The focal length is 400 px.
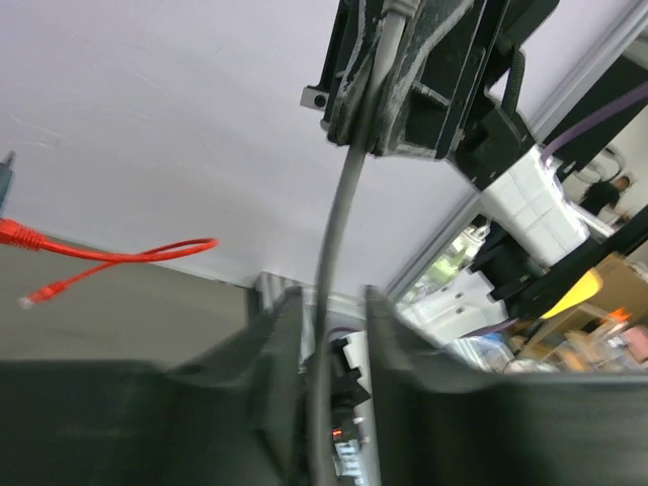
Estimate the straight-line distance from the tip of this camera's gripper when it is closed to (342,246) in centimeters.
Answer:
65.3

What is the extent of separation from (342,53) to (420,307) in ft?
1.310

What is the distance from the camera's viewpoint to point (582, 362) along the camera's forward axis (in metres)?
2.419

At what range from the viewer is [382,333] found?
0.097 metres

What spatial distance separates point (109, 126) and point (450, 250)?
711mm

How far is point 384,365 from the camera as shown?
0.249ft

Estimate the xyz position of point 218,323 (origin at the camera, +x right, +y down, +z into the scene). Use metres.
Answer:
(-0.181, 0.130, 0.645)

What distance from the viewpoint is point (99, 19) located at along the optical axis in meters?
0.491

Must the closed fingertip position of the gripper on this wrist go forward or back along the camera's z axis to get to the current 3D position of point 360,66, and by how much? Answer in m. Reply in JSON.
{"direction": "back", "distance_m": 0.029}

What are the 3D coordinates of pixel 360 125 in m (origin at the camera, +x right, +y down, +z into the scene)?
(0.009, -0.034, 0.115)

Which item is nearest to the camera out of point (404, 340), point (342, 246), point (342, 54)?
point (404, 340)

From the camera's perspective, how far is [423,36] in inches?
5.00

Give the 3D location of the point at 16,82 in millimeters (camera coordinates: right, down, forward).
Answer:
(-409, -211, 512)

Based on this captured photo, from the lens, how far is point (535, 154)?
1.102ft

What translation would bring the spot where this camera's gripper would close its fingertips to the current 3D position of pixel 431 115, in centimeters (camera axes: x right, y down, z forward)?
(4.4, -7.5, 2.5)

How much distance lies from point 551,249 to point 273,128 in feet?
1.397

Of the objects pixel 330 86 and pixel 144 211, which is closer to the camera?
pixel 330 86

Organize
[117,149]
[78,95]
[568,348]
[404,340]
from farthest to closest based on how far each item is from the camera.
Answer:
[568,348] > [117,149] > [78,95] > [404,340]

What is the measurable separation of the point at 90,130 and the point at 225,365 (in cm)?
61.5

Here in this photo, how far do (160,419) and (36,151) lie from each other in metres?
0.689

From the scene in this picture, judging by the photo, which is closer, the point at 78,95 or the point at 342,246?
the point at 78,95

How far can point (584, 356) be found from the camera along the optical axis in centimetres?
250.5

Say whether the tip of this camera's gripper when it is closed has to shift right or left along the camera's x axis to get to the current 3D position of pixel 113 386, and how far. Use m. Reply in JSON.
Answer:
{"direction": "left", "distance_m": 0.019}

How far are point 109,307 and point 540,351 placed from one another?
300.3 cm

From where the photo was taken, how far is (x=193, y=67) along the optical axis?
54.5 centimetres

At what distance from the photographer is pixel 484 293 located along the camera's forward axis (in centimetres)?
47.7
